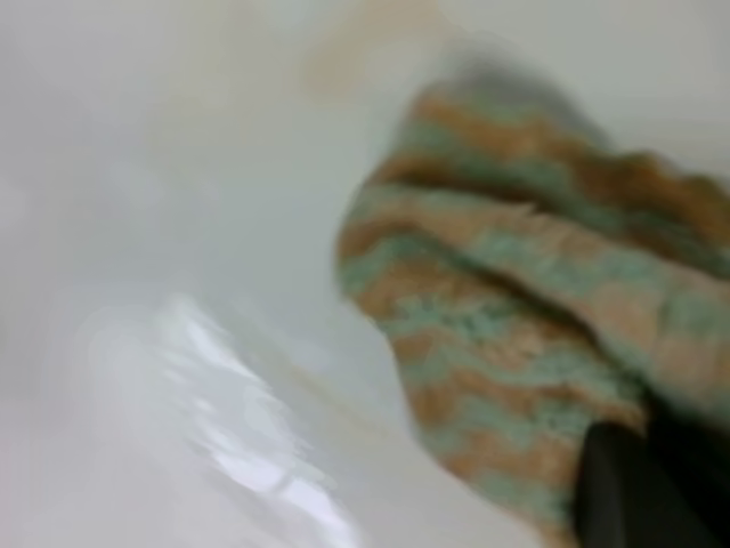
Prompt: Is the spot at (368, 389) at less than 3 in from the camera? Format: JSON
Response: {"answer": false}

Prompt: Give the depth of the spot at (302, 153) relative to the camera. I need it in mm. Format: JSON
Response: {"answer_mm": 167}

